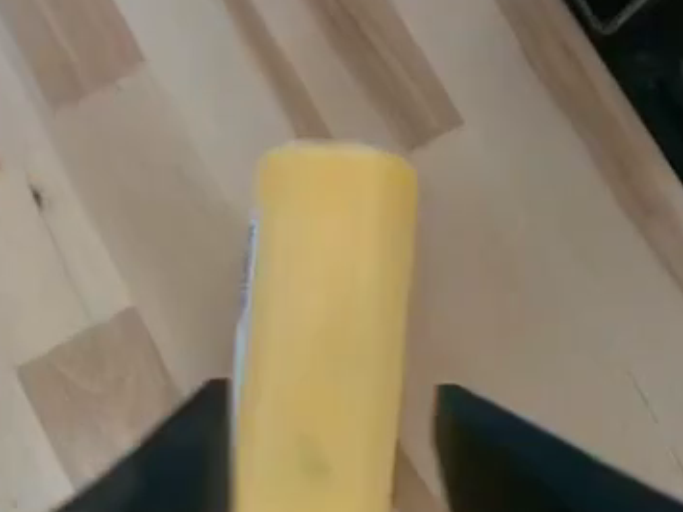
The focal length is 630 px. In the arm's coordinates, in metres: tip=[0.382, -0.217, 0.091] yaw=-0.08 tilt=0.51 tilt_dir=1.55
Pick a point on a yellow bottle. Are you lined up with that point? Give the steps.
Yellow bottle: at (318, 366)
Where the gripper would land: (345, 411)
Error right in the picture ~ -0.007 m
Error up in the picture ~ 0.012 m
Picture right, in the arm's axes = (cos(yaw), sin(yaw)) = (cos(-0.08), sin(-0.08)) = (0.997, -0.080)
Picture up, in the arm's axes = (-sin(yaw), cos(yaw)) = (0.080, 0.997)
Move = error right * picture right + error up * picture up = -0.007 * (0.997, -0.080) + 0.012 * (0.080, 0.997) = (-0.006, 0.013) m
Goal = tip + move = (0.382, -0.217) + (-0.006, 0.013) = (0.376, -0.204) m
Length of the move = sqrt((-0.006)**2 + 0.013**2) = 0.014 m
Lined up (within 0.02 m)? 0.014 < 0.02, so yes
